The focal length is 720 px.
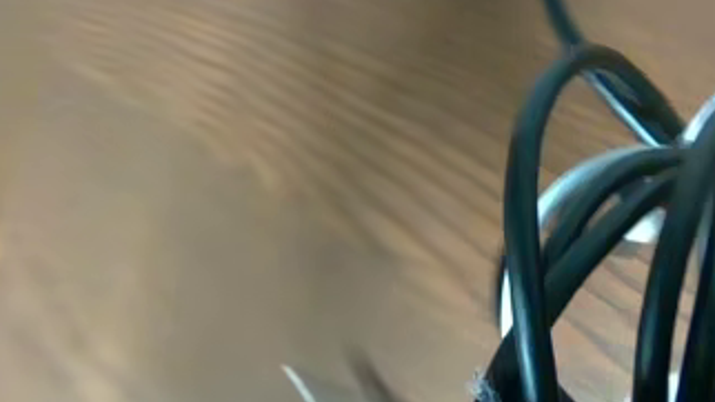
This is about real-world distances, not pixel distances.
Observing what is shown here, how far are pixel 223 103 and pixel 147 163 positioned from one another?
10.5 cm

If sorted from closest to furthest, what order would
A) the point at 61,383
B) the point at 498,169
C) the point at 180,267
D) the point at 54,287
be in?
1. the point at 498,169
2. the point at 180,267
3. the point at 61,383
4. the point at 54,287

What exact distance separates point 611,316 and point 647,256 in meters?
0.026

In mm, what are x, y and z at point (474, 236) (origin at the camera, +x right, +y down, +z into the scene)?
(53, 16, 318)

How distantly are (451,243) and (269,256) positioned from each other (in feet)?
0.462

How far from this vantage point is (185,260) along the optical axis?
50.6 centimetres

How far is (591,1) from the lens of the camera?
0.292m

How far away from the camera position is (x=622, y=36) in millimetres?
278

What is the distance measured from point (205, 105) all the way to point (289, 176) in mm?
121

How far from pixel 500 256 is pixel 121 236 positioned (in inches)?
14.55

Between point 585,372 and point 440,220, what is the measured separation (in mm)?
102

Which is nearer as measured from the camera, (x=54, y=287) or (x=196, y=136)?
(x=196, y=136)

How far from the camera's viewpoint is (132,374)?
537 mm

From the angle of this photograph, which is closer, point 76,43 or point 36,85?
point 76,43

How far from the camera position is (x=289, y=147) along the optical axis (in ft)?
1.428

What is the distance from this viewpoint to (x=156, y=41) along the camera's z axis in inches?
23.47

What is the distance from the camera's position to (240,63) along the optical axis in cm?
49.4

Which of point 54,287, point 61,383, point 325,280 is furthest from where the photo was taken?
point 54,287

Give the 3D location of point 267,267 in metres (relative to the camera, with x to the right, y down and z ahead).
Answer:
(-0.051, 0.040, 0.433)

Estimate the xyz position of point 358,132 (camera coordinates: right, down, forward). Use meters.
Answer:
(0.002, -0.036, 0.391)

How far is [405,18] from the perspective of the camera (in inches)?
14.91

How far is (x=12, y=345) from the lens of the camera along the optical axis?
0.725 meters

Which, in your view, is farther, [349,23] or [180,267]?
[180,267]
